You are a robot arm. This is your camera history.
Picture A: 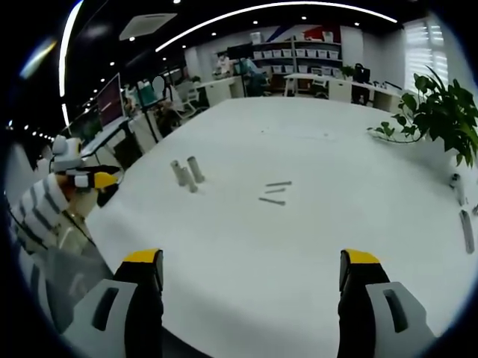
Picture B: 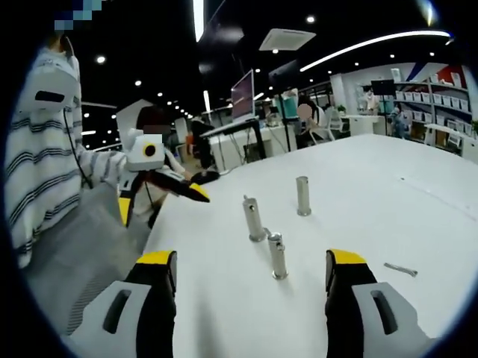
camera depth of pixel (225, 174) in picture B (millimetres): 575
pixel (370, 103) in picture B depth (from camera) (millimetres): 2649
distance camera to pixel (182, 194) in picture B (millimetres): 289
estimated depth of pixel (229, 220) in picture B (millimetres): 296
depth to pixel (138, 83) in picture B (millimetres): 2605
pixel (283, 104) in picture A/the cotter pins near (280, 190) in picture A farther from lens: pixel (283, 104) in picture A
